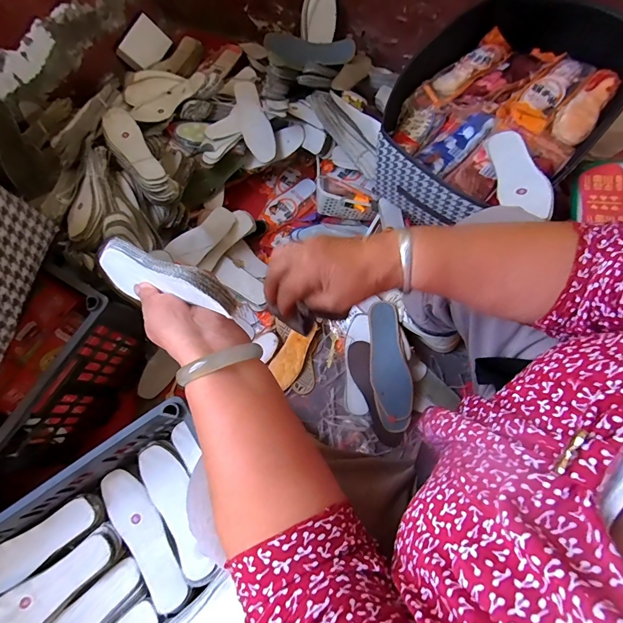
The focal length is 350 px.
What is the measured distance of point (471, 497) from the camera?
235 millimetres

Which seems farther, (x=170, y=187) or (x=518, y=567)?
(x=170, y=187)

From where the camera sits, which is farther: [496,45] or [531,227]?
[496,45]

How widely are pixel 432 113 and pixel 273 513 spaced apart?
776 mm

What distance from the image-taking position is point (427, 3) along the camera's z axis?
913mm

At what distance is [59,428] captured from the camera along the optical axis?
2.276 feet

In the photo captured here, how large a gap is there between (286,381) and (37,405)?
45.7 cm

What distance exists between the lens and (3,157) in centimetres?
79.3

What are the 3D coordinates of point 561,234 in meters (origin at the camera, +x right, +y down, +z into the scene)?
(0.219, -0.068, 0.308)

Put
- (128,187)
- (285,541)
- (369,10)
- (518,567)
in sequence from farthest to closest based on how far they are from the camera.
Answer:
(369,10)
(128,187)
(285,541)
(518,567)

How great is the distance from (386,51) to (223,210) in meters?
0.714

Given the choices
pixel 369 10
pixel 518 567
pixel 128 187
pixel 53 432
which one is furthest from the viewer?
pixel 369 10

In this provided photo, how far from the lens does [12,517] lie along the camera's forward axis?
529 millimetres

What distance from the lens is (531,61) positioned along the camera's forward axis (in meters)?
0.730

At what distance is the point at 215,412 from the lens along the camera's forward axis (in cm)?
27.2

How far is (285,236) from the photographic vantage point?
916 mm

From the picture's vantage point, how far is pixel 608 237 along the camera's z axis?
300 mm

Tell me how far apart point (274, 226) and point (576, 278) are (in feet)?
2.449

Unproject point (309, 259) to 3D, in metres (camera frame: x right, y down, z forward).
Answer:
(-0.001, -0.044, 0.300)

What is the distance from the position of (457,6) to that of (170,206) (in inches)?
34.81

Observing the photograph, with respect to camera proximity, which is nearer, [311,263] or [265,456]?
[265,456]

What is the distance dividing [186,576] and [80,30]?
1.337 metres

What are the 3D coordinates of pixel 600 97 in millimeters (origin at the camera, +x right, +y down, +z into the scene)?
(549, -407, 671)
